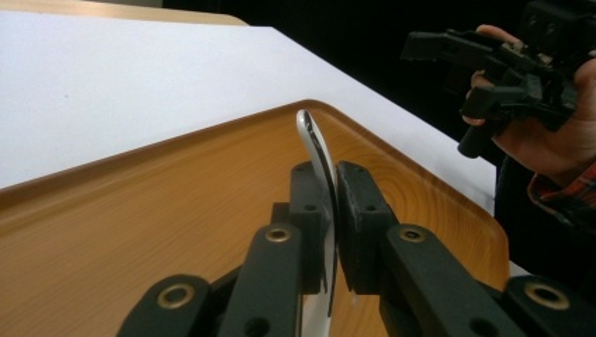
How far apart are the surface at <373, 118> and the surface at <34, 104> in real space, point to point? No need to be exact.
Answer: 38 centimetres
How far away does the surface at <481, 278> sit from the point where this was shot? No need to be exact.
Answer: 26 centimetres
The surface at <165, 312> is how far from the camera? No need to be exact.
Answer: 5 centimetres
